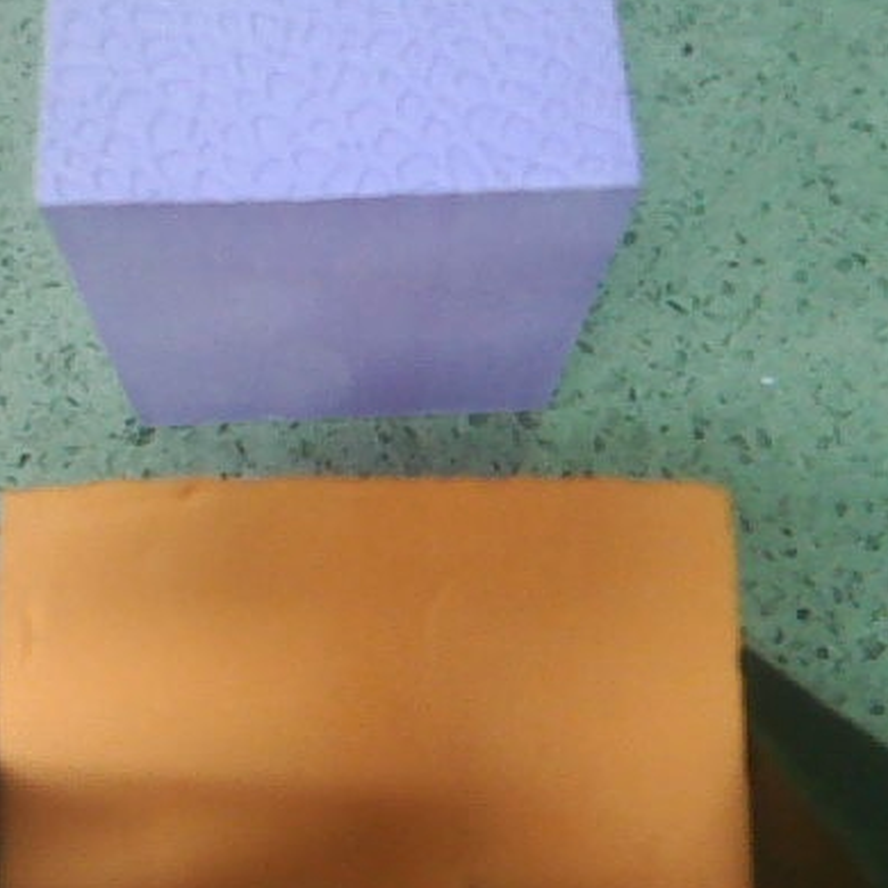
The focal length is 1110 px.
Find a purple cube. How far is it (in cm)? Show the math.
Pixel: (338, 167)
Edges: (39, 169), (638, 169)
Size in the image = 638 - 39 = 599 px
Physical size: about 5.9 cm
Distance = focal length * physical size / size in the image = 1110 * 5.9 / 599 = 10.9 cm
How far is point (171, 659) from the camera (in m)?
0.084
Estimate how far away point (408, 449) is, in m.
0.163
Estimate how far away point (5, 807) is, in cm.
8.2
